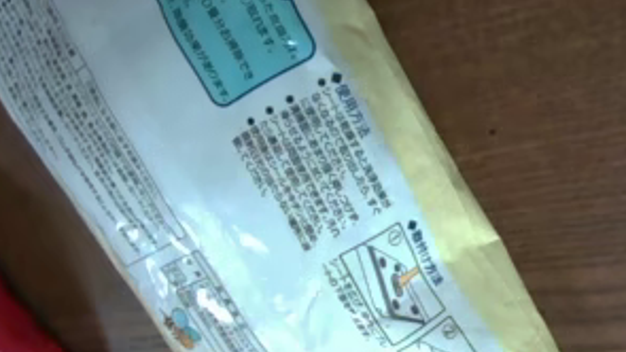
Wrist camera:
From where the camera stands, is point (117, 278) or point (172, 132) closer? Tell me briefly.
Point (172, 132), by the look of it.
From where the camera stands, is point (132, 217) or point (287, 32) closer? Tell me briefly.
Point (287, 32), by the look of it.
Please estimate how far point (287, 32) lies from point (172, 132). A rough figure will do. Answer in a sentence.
I'd say 46 mm.
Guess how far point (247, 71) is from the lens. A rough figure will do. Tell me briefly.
195 mm from the camera.
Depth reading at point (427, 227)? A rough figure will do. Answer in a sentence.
The camera is 199 mm from point (427, 227).
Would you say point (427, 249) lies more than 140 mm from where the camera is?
yes
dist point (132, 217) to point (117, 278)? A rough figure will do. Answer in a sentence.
I get 68 mm.
